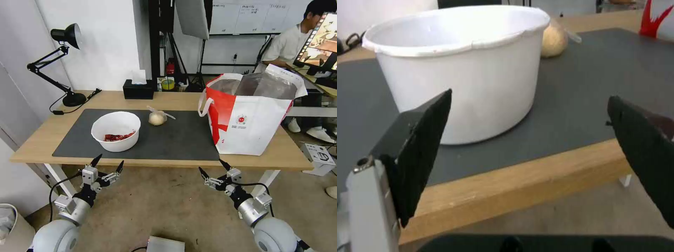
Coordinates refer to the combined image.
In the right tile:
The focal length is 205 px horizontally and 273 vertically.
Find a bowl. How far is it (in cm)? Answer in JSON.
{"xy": [459, 68], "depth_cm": 19.2}
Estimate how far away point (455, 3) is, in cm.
63.1
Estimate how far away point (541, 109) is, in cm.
29.9
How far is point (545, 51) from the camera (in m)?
0.440
